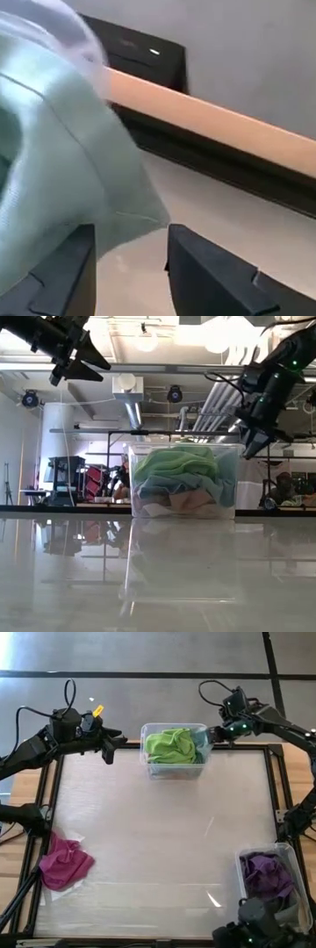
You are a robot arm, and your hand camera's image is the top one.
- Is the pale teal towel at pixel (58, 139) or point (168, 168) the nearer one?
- The pale teal towel at pixel (58, 139).
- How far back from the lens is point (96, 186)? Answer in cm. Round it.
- Around 11 centimetres.
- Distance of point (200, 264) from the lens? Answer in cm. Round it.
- Around 8 centimetres.
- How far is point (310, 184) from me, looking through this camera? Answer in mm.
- Around 242 millimetres.
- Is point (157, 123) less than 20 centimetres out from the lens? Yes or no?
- No.
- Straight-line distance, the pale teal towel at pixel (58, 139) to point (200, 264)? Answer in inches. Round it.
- Around 2 inches.
